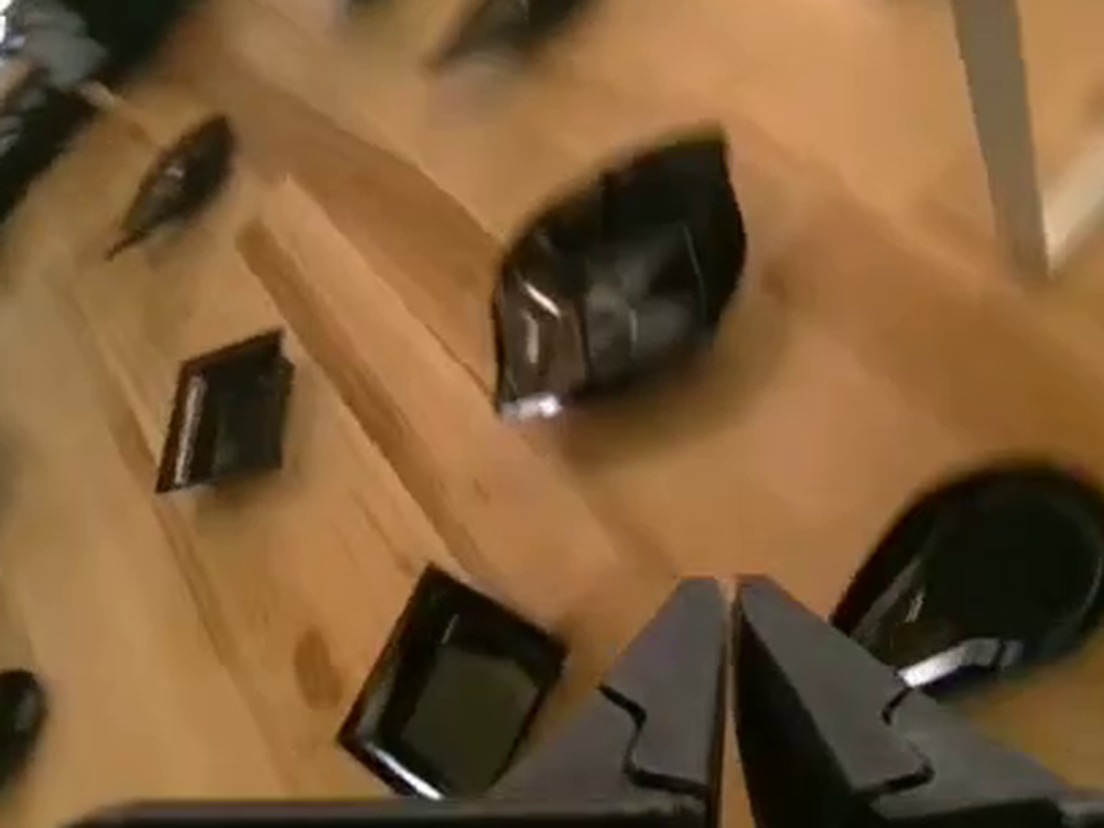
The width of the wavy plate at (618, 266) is 9 cm.
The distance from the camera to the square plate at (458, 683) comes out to 27 cm.
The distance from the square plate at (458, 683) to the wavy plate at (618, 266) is 14 cm.
